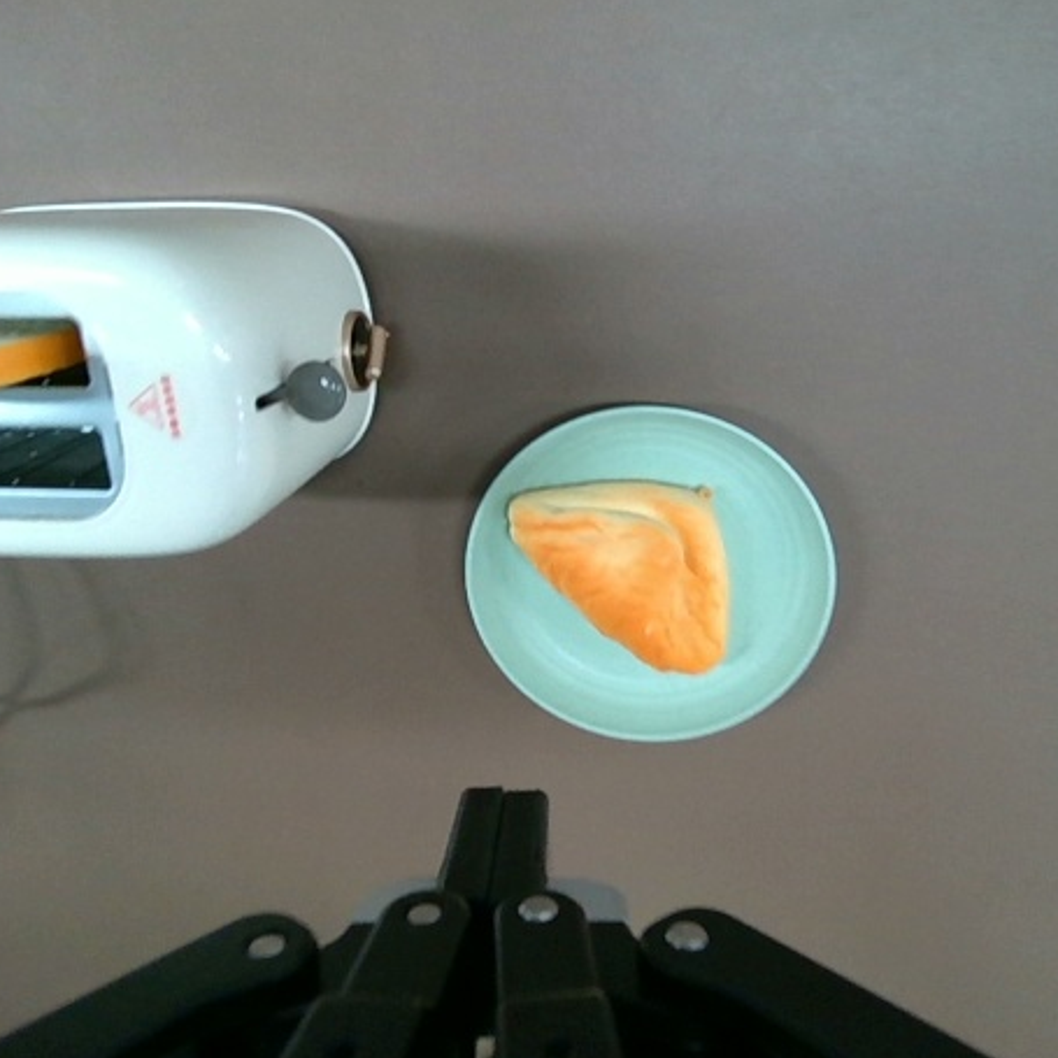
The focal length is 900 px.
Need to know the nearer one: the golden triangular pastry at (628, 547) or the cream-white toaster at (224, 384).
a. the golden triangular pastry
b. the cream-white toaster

b

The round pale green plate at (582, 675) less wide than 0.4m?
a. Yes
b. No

a

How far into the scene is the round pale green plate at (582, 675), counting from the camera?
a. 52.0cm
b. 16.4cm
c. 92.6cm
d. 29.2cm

a

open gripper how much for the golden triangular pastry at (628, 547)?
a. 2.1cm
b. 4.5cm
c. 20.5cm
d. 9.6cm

d

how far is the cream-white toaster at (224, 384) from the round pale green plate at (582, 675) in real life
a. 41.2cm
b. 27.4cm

b

